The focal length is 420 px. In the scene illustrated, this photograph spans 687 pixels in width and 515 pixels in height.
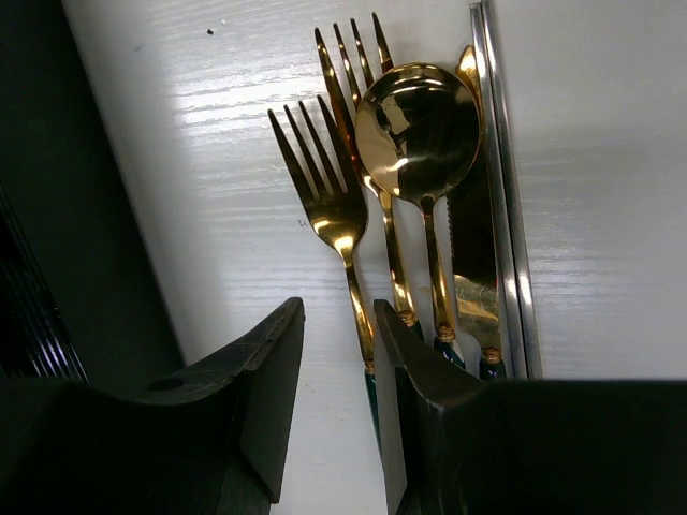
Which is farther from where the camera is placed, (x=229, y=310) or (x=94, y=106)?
(x=229, y=310)

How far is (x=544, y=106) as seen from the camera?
13.5 centimetres

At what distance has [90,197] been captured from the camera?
15.4 cm

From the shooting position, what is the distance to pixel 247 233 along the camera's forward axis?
0.17 metres

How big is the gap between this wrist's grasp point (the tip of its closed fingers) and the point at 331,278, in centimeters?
2.5

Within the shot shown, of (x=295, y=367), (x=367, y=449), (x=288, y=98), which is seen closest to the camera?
(x=295, y=367)

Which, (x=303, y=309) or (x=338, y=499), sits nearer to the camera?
(x=303, y=309)

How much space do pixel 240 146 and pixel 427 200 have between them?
7.3 centimetres

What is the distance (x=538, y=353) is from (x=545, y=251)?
44 mm

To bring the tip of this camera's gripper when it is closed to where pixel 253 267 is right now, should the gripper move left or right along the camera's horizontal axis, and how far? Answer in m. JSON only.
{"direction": "left", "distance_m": 0.036}

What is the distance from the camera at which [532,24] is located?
5.02 inches

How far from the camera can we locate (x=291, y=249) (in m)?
0.17

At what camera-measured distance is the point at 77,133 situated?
15.0 centimetres

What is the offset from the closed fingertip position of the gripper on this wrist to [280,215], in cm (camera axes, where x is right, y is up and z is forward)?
(-2.3, 3.4, 1.6)

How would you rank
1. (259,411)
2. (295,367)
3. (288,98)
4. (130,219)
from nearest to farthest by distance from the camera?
(259,411) → (295,367) → (288,98) → (130,219)

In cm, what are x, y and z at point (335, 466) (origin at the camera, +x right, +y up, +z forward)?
(-0.9, -10.7, 21.2)

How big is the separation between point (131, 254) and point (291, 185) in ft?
0.24

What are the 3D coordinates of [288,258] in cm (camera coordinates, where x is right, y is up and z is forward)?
(-2.6, -0.1, 17.2)

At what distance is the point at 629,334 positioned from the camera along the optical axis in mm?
160

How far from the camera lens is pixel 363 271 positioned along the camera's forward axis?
0.553ft

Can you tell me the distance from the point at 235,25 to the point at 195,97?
0.096ft

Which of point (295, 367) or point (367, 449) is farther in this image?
point (367, 449)

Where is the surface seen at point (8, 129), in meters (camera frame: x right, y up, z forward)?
(-0.103, 0.038, 0.125)

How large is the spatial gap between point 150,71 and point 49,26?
0.03m

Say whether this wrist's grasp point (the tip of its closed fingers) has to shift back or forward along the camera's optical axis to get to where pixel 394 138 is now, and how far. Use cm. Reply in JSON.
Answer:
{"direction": "back", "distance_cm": 2.2}

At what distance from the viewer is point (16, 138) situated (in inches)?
5.00

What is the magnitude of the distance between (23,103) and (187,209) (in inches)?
2.43
